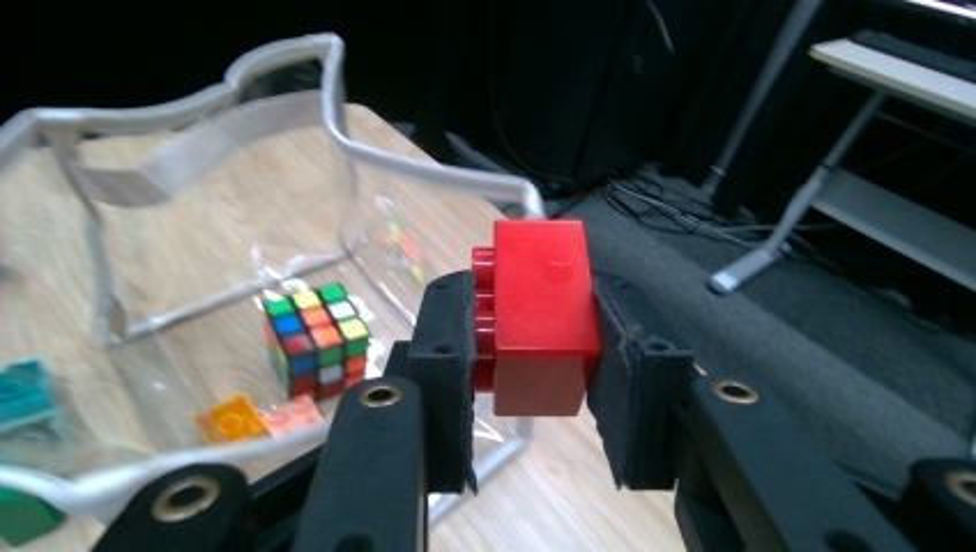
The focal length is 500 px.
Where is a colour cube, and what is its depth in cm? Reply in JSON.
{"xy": [316, 330], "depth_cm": 32.8}
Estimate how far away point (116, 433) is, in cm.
31.1
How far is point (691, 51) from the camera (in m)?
1.792
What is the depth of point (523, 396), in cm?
9.7
